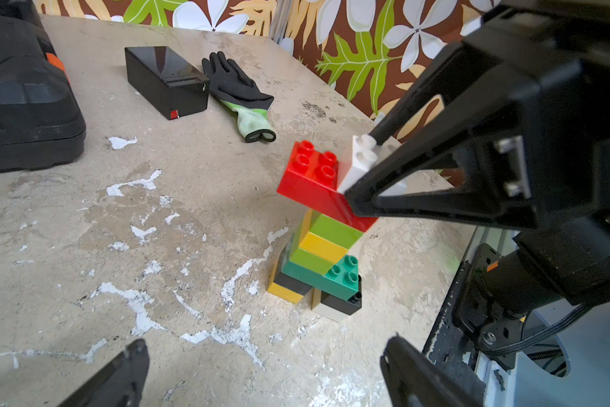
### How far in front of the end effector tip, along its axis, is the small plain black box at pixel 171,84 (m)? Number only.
0.292

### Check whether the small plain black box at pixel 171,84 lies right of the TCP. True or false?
false

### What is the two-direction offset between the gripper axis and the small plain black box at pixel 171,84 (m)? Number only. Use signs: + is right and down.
(-0.130, -0.086)

